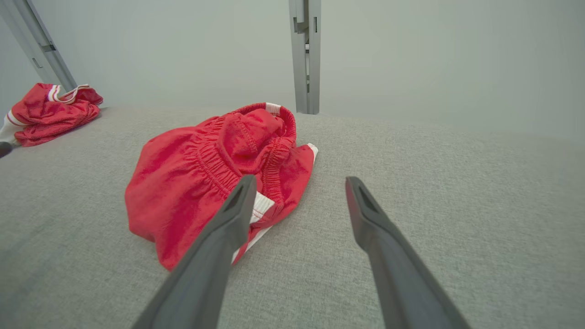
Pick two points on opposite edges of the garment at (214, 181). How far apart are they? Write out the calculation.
True span: about 18.2 cm
Opposite edges: (150, 240), (290, 112)
Span in the image = sqrt((290 - 150)^2 + (240 - 112)^2) = 190 px
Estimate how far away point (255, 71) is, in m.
0.689
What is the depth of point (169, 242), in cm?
16.6
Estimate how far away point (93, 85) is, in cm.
89.6
